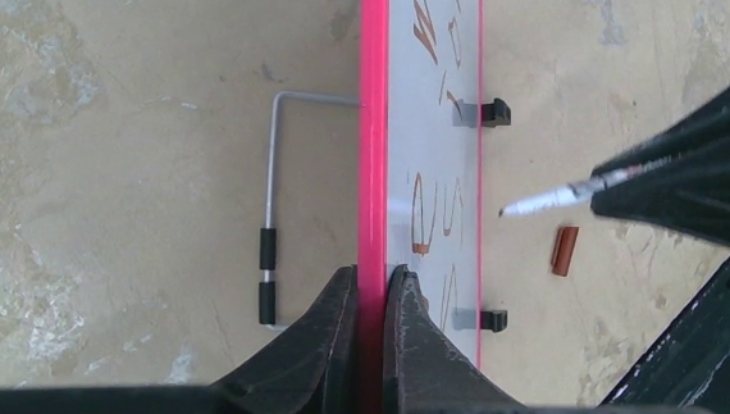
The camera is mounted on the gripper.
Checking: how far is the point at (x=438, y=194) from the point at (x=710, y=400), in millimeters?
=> Close to 448 millimeters.
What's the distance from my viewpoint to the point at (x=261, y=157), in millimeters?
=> The point at (x=261, y=157) sits about 360 millimeters away.
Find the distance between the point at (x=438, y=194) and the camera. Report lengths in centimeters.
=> The depth is 20.4 centimeters.
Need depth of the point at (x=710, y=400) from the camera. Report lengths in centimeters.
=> That's 48.9 centimeters.
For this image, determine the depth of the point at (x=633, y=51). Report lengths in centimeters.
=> Approximately 46.7 centimeters.
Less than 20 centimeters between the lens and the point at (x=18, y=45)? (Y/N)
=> N
